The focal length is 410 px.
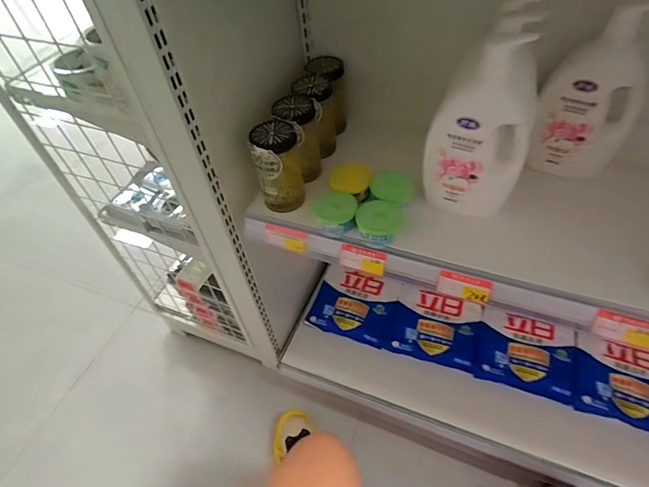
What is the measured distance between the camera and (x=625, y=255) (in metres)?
0.623

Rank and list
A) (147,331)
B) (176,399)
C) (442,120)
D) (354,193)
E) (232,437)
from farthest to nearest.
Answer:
(147,331) > (176,399) > (232,437) > (354,193) > (442,120)

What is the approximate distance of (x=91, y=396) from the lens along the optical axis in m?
1.182

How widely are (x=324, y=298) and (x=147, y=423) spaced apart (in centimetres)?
60.1

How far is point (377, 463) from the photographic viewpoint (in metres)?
0.949

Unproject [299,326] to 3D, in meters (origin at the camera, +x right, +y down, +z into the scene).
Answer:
(-0.066, 0.220, 1.077)

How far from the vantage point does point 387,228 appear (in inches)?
23.25

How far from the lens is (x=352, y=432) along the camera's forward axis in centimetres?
99.4

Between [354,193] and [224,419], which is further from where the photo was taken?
[224,419]

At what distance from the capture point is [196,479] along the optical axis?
988 millimetres

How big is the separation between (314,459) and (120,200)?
2.145 feet

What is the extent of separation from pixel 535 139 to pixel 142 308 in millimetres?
1219

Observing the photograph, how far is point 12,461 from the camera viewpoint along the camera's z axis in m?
1.078

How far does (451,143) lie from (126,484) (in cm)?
110.2

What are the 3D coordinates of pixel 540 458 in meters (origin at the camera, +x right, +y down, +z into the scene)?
(0.467, 0.465, 0.877)

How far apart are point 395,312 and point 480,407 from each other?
0.288m

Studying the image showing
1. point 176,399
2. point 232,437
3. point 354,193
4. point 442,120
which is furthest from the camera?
point 176,399

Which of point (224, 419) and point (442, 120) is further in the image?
point (224, 419)

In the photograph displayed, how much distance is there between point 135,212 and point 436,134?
0.575 meters

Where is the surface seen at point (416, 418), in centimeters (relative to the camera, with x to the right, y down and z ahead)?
(21.7, 41.2, 95.8)

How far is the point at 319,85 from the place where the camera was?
664 mm

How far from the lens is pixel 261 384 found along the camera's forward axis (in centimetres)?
109.0

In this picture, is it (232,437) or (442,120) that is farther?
(232,437)
